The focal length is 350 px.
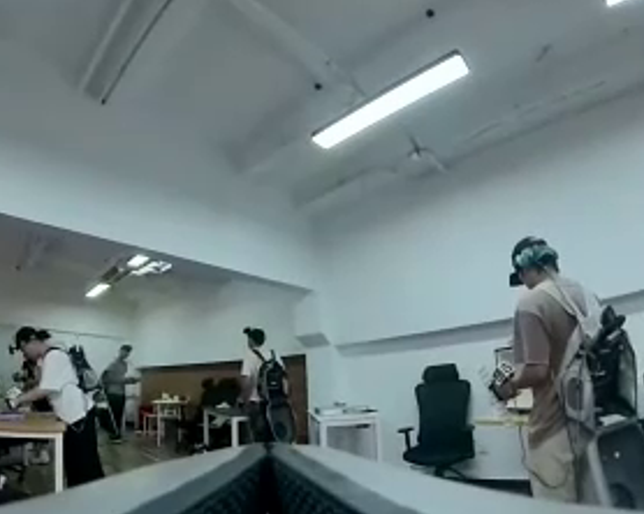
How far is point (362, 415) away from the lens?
305.9 cm

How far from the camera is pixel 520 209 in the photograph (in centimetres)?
306.8

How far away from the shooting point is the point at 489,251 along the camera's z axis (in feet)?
10.43

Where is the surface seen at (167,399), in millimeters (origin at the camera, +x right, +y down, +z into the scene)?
(-2491, 2363, 5098)

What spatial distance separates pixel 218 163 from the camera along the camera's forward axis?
345.8cm

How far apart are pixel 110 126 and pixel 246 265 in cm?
181.9

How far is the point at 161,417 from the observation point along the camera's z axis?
193.96 inches

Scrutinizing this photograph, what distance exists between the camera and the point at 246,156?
11.749 ft

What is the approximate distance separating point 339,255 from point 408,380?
1640 mm

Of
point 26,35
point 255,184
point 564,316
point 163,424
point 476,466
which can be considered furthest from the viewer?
point 163,424

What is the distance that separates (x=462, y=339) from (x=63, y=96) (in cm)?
416.3

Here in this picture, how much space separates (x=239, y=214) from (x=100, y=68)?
1.88 m

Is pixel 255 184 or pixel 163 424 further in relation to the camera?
pixel 163 424

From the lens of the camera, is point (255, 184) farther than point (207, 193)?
Yes

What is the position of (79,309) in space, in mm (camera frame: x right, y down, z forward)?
(-3867, 823, 4746)

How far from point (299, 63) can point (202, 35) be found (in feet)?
2.61

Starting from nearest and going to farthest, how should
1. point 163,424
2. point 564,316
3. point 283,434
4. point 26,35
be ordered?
point 564,316 < point 26,35 < point 283,434 < point 163,424

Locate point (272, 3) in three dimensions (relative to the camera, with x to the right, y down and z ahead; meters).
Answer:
(-0.290, -1.770, 2.129)

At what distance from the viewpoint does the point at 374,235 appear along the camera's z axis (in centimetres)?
398.7

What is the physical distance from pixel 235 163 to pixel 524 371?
3250 mm

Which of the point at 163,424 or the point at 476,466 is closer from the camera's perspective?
the point at 476,466

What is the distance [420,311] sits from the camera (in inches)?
137.51

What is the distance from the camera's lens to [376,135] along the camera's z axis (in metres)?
3.40
